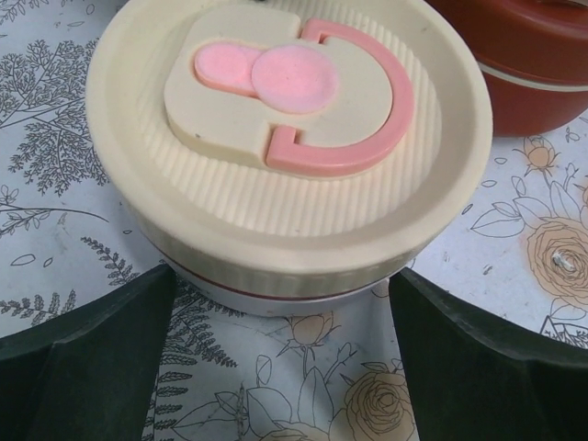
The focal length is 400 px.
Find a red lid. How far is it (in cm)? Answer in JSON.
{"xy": [551, 41], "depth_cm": 13.6}
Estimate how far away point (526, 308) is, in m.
0.159
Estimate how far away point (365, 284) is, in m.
0.107
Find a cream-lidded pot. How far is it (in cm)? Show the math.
Pixel: (288, 114)
Opposite edges: (100, 158), (487, 158)
Apparent size = 487 − 100 = 387 px
True size ≈ 10.0 cm
Distance = focal length × true size ÷ apparent size = 400 × 10.0 ÷ 387 = 10.3 cm
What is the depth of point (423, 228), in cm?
9.6
